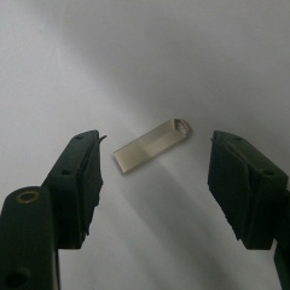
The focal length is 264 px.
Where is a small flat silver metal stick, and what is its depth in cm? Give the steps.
Location: (154, 145)
Edges: (117, 164), (187, 123)
Apparent size = sqrt((187 - 117)^2 + (164 - 123)^2) = 81 px
Real size: about 4.1 cm
Distance from the camera = focal length * real size / apparent size = 264 * 4.1 / 81 = 13.4 cm
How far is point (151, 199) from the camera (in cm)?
12.6
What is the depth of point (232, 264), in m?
0.113
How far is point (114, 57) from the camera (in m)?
0.152
